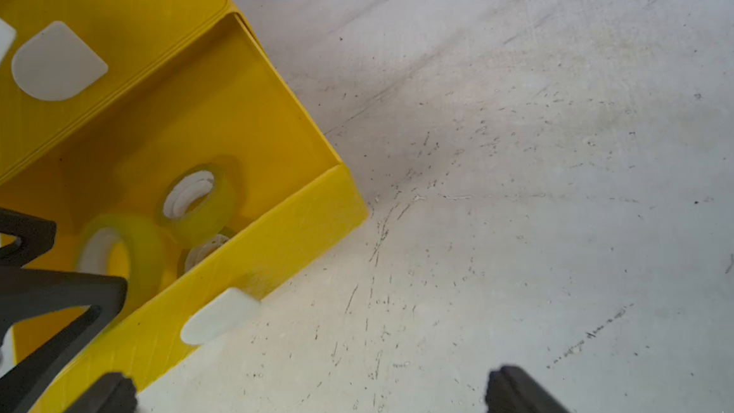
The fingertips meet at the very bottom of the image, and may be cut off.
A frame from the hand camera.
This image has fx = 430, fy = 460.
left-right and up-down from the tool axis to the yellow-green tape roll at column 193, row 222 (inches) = left by 2.6, down by 2.2
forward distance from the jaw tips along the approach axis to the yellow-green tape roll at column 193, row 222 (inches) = 5.4
